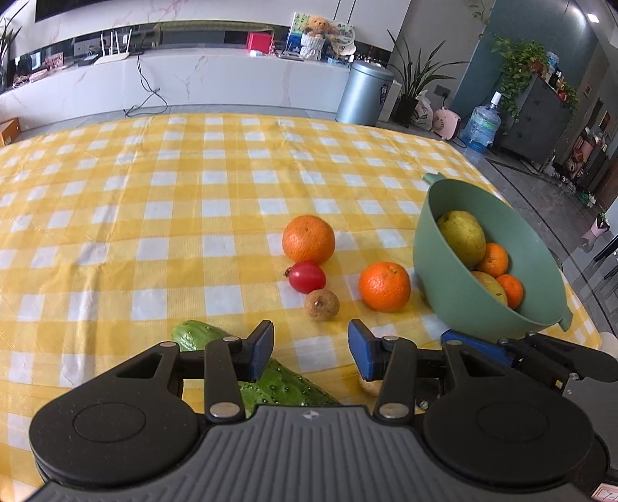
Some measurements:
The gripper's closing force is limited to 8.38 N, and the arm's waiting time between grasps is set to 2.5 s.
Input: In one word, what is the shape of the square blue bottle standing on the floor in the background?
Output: Round
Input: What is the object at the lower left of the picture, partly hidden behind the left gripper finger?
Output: A dark green cucumber-like vegetable
Input: Checking: how far is point column 343, row 304 from my camera right now? Use cm. Digits only.
Output: 25.1
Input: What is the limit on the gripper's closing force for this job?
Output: The gripper's closing force is limited to 8.38 N.
Input: Estimate how far from the lens the yellow-and-white checked tablecloth at column 154, row 216 is. Use cm. Digits only.
Output: 26.5
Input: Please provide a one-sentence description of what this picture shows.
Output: A black robotic gripper is positioned over a table with a checked cloth, on which several fruits, a dark green vegetable and a tilted green bowl containing more produce can be seen.
